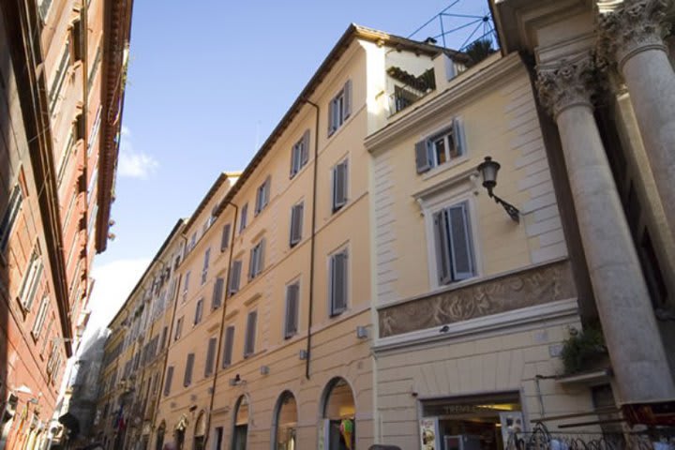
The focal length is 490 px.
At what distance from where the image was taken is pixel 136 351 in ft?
121

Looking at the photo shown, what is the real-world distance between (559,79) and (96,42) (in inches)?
437

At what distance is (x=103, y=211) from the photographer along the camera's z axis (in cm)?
2433

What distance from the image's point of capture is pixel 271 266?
16953mm

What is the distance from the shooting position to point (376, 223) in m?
11.5

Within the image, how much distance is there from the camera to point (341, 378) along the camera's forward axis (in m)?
11.1

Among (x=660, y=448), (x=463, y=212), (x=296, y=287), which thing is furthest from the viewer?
(x=296, y=287)

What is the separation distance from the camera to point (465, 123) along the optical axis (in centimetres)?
1057

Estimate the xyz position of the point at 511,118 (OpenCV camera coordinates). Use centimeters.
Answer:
(342, -209, 970)

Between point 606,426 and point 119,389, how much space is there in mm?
39638

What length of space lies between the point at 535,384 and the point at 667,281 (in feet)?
8.23

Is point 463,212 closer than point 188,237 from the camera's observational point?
Yes

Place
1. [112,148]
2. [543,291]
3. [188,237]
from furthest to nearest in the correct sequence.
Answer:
[188,237] → [112,148] → [543,291]

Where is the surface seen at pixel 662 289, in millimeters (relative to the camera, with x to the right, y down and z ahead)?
(5379, 1063, 8172)

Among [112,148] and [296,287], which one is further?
[112,148]

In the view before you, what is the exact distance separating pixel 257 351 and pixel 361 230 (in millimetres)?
6540

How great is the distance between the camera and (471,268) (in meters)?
9.07

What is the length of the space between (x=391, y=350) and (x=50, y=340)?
12226 millimetres

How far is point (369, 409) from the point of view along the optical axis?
9781 millimetres

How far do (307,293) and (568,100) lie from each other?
8345 millimetres

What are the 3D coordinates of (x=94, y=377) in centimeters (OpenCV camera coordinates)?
(-2901, 1816, 5884)

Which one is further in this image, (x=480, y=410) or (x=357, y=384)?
(x=357, y=384)

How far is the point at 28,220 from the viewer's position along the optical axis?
8828 mm
